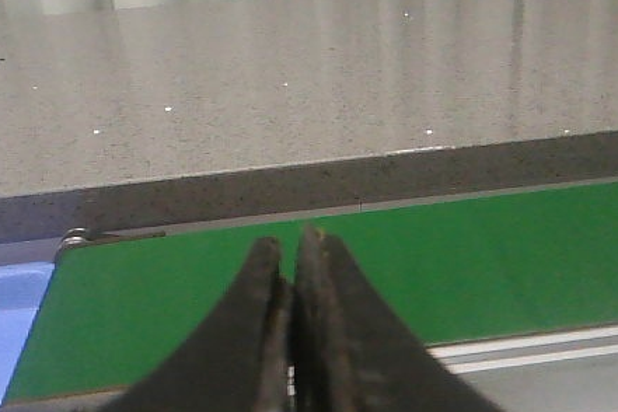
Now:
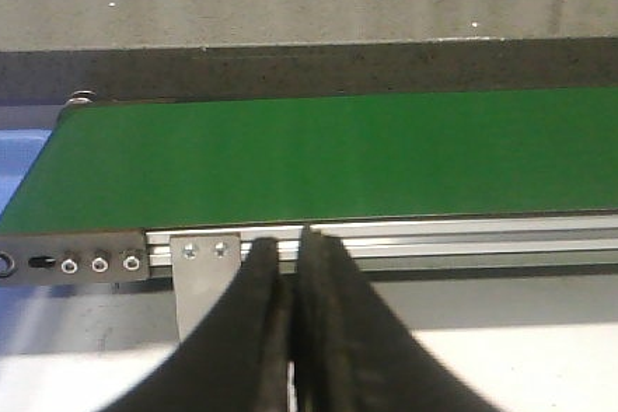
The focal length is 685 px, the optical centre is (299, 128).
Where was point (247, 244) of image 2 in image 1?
hidden
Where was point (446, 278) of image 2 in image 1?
hidden
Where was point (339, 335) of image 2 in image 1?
on the gripper
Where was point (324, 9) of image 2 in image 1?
[293, 122]
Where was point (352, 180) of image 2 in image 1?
hidden
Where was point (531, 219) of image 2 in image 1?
[484, 342]
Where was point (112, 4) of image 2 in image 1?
[97, 132]
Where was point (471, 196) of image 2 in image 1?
[431, 322]
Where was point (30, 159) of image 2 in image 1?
[30, 292]
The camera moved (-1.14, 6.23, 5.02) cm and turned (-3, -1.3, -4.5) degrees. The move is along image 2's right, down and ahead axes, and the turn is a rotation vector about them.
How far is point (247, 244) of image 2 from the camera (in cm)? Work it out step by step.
In image 1: hidden, so can't triangulate
Depth ≈ 33.2 cm
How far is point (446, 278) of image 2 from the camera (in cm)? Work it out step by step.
In image 1: hidden, so can't triangulate
Depth ≈ 40.6 cm
